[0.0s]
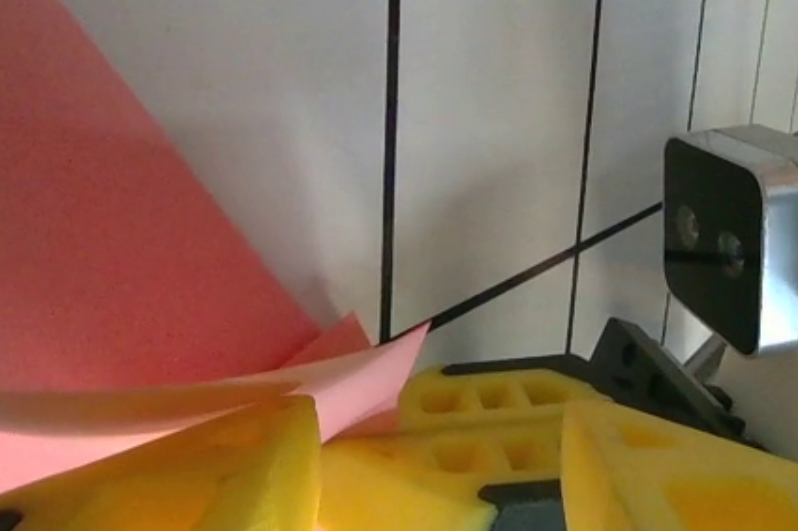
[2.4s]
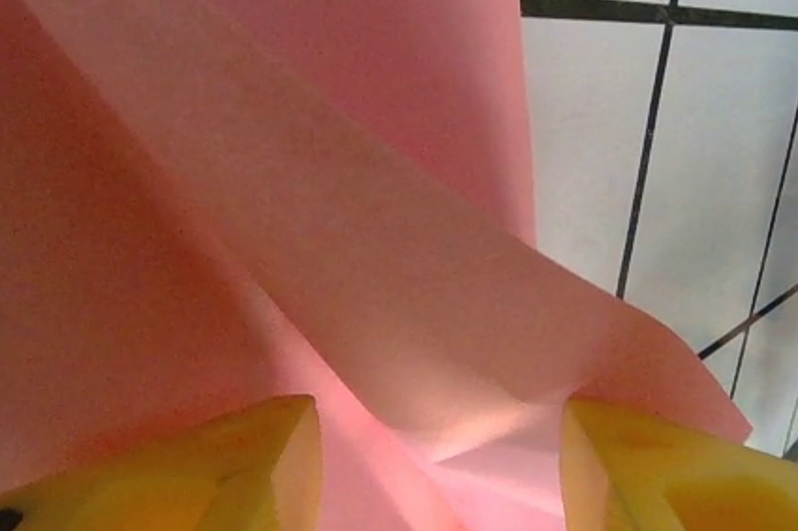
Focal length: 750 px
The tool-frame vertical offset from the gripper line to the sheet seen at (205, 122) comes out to 0.042 m up.
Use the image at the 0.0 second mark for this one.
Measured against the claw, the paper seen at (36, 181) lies left.
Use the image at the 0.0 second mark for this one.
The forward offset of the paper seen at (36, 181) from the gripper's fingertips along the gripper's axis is 0.027 m.
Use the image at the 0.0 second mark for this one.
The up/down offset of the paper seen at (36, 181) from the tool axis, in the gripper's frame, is 0.022 m up.
